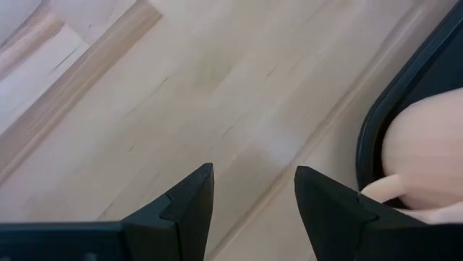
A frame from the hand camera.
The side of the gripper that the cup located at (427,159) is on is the right.
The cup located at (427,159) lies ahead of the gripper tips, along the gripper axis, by 16 millimeters.
